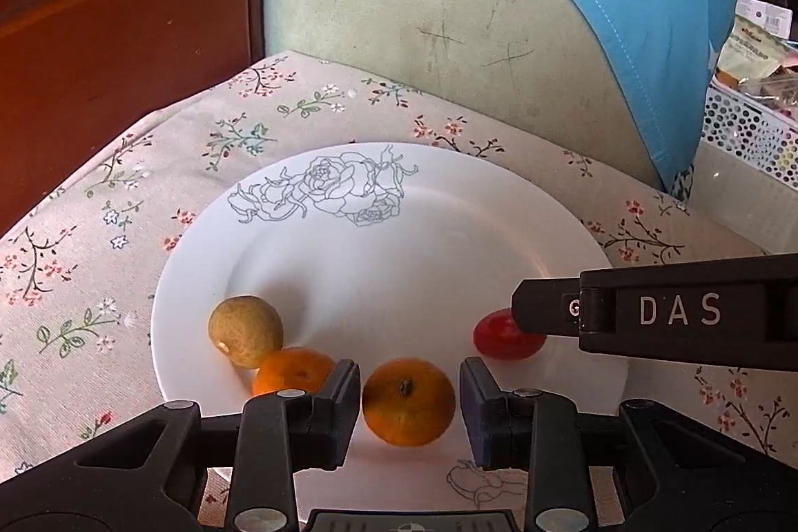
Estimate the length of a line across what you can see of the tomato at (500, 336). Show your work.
Physical size ≈ 2.5 cm
Edges: (479, 321), (529, 357)
Apparent size = sqrt((529 - 479)^2 + (357 - 321)^2) = 62 px
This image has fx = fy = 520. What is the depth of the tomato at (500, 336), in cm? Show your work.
Distance = focal length * physical size / apparent size = 520 * 2.5 / 62 = 21.0 cm
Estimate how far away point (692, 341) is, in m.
0.084
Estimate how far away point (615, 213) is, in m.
0.272
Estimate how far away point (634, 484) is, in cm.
7.6
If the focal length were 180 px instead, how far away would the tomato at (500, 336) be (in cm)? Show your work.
Distance = focal length * physical size / apparent size = 180 * 2.5 / 62 = 7.3 cm
